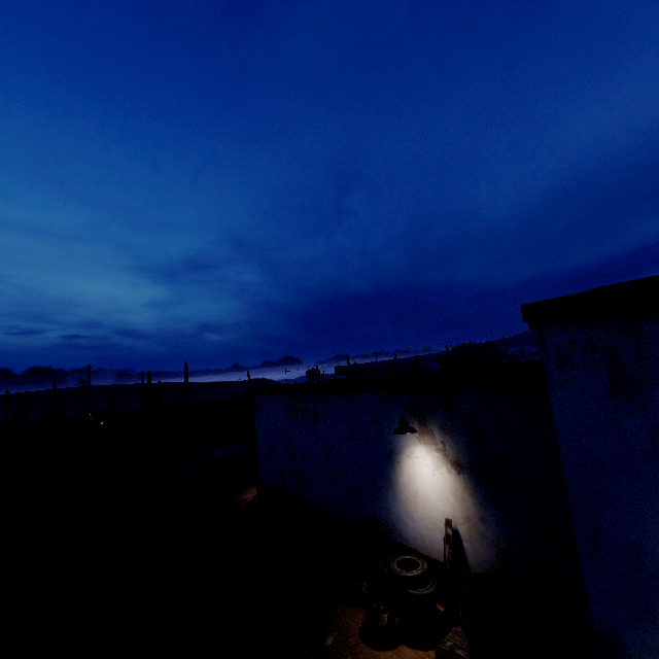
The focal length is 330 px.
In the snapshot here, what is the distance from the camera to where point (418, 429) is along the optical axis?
21.8 ft

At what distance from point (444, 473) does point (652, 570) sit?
3.51m

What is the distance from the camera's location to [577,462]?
3178 millimetres

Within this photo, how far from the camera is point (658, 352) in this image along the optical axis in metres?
2.73

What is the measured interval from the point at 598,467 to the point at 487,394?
247cm

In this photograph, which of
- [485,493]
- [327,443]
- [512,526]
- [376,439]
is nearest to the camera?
[512,526]

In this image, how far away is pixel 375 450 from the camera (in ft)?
25.0

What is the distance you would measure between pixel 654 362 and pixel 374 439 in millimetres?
5640

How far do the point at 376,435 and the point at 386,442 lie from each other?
1.09 ft

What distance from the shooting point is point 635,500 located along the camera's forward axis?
2842 mm

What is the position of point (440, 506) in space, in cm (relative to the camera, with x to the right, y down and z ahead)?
(209, 334, 623)

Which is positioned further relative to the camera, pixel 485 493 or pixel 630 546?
pixel 485 493

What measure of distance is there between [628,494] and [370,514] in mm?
5908

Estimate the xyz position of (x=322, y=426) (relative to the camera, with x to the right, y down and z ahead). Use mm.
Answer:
(-188, 2736, 9266)

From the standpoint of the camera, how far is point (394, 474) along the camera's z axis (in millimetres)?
7137

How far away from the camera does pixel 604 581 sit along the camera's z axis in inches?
118

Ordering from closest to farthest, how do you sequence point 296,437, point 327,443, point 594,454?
point 594,454, point 327,443, point 296,437

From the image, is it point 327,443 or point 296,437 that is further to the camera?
point 296,437

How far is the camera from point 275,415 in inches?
454

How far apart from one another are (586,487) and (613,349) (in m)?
1.33

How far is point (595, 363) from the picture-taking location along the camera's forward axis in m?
3.06

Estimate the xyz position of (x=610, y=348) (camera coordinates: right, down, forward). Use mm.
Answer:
(2536, 172, 2979)
